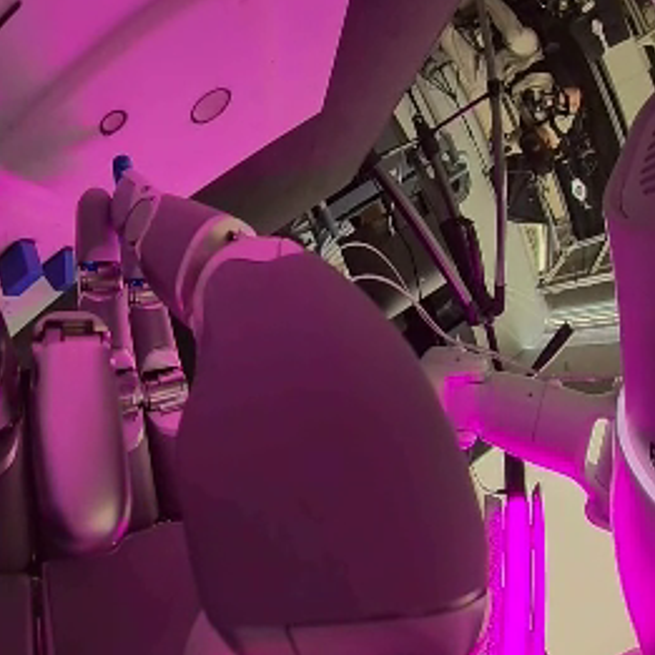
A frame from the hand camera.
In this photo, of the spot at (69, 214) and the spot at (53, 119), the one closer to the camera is the spot at (53, 119).
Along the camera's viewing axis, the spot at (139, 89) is 10.2 cm out.
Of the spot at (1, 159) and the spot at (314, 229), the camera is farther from the spot at (314, 229).
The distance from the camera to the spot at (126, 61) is 8.6 cm.
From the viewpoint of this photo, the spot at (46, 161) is 9.5 cm away.
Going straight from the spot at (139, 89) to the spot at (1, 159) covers 5.9 cm.
